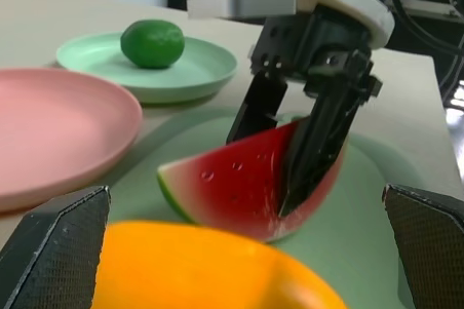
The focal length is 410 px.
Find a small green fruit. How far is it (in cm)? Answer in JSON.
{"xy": [152, 43], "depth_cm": 43.9}
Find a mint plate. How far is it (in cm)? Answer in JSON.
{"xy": [148, 74], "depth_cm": 45.0}
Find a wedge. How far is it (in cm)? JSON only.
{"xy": [247, 185], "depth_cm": 20.6}
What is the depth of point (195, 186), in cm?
19.6
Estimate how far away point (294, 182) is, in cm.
20.5
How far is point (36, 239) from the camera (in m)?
0.068
